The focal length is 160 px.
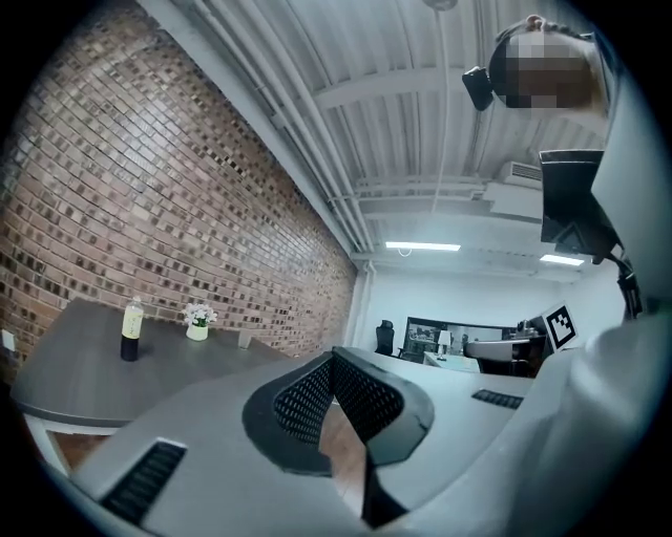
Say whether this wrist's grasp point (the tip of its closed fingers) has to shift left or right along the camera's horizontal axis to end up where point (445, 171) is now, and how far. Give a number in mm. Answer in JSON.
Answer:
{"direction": "right", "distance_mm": 1342}

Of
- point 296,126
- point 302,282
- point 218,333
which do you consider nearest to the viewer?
point 218,333

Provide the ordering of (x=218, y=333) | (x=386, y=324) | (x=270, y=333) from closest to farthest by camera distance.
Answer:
(x=218, y=333), (x=270, y=333), (x=386, y=324)

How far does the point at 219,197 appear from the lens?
93.7 centimetres

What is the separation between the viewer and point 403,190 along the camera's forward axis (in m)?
1.928

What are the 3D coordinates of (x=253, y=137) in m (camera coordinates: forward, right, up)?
(1.060, -0.716, 1.140)

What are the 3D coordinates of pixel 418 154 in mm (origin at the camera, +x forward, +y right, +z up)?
(1481, 955, 1316)

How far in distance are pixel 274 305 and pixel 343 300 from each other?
2.043 meters

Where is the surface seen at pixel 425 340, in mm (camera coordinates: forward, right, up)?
(3078, 2001, -1611)

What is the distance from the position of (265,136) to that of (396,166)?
1522mm

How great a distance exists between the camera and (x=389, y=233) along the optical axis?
3.186m

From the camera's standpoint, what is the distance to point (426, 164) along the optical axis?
61.84 inches

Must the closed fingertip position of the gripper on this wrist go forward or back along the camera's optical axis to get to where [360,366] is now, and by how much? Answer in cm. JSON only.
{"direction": "back", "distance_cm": 3.0}

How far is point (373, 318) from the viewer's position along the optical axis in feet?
11.348

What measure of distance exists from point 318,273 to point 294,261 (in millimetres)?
592

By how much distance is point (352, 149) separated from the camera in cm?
165.2

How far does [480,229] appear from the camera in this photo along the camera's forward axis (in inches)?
83.96

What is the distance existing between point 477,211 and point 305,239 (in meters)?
2.405

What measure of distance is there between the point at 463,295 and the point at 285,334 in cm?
372.1

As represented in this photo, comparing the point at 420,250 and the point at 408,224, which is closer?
the point at 408,224

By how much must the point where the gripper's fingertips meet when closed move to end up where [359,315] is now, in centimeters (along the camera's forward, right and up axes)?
(338.8, 53.4, -101.8)

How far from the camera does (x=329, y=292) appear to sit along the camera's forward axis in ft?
8.894

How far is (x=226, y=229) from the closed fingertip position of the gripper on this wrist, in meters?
1.279

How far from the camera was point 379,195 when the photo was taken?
2075mm

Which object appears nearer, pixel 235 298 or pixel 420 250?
pixel 235 298

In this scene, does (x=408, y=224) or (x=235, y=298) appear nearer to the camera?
(x=235, y=298)

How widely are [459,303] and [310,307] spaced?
3.249 meters
